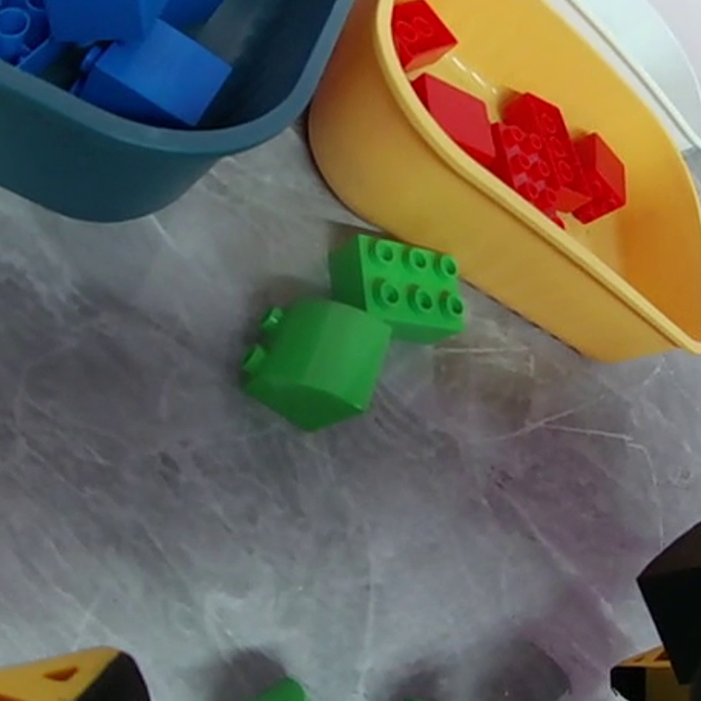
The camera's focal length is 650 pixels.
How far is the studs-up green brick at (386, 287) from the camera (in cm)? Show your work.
Physical size ~ 5.3 cm
Endpoints: (330, 272), (465, 308)
Size in the image = sqrt((465 - 330)**2 + (308 - 272)**2) = 140 px
Distance = focal length * physical size / size in the image = 650 * 5.3 / 140 = 24.6 cm
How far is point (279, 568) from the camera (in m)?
0.191
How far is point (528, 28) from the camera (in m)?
0.305
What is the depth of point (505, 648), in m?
0.248
